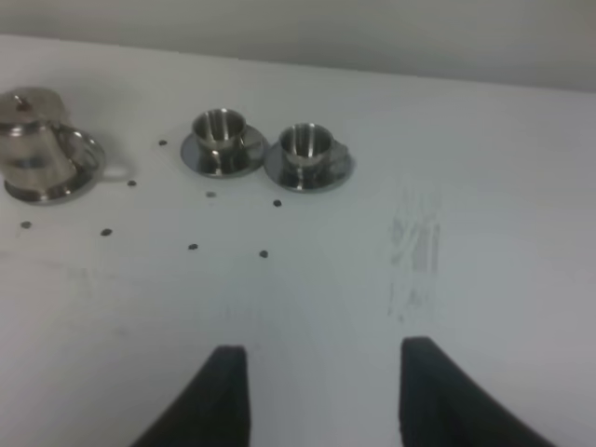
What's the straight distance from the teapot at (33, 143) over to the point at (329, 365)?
339 mm
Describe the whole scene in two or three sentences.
A shiny metal pot and two small metal cups, each on a round metal saucer, sit towards the back of a plain white surface. Several small dark spots are scattered near them, and faint reflections show on the surface. Two dark gripper fingers reach in from the bottom edge.
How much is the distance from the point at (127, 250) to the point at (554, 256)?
396 mm
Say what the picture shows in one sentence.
A metal pot and two metal cups with saucers rest on a white surface dotted with small dark spots, with dark gripper fingers in the foreground.
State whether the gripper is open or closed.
Open
